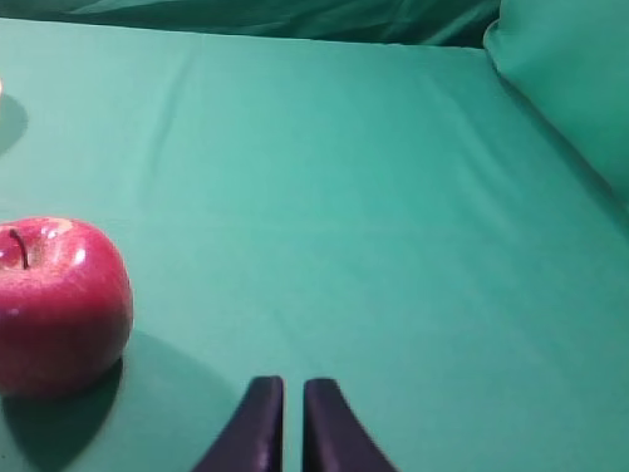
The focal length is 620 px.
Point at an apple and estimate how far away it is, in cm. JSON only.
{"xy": [37, 304], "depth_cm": 24.1}
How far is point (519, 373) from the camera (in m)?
0.30
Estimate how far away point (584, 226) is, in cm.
40.7
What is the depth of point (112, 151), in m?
0.46
